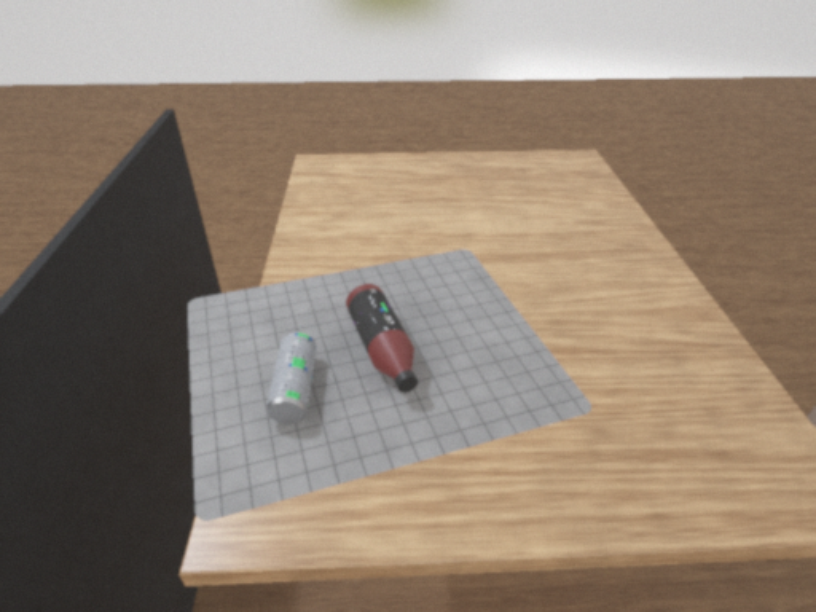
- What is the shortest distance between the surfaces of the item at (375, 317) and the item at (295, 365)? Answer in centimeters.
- ~7 centimetres
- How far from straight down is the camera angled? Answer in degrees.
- ~52°
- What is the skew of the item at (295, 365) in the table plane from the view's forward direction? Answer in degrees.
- ~2°
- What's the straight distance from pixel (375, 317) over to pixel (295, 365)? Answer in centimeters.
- ~14 centimetres
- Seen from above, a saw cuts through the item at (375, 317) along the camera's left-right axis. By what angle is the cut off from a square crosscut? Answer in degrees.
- ~21°
